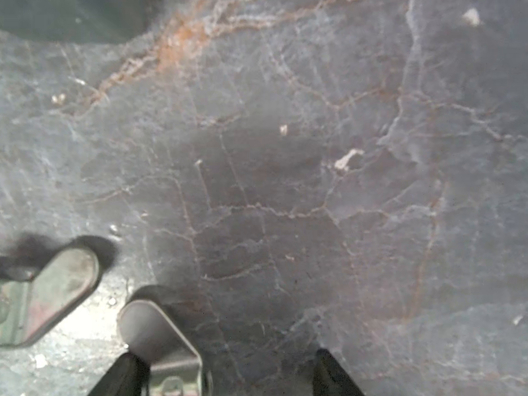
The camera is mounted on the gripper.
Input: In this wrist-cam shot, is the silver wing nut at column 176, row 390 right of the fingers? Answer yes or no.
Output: No
